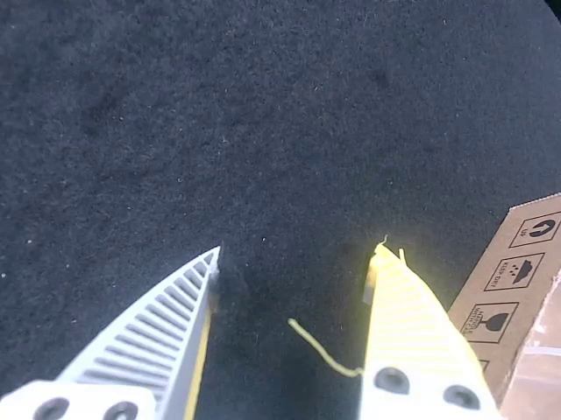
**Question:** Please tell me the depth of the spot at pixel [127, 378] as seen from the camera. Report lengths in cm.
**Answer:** 7.6 centimetres

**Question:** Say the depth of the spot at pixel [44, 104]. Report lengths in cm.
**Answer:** 15.6 centimetres

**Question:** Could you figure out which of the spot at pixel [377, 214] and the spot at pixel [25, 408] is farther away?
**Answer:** the spot at pixel [377, 214]

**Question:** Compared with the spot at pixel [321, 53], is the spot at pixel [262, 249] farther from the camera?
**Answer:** no

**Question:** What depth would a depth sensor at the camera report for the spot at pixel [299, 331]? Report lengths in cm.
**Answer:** 16.7 centimetres

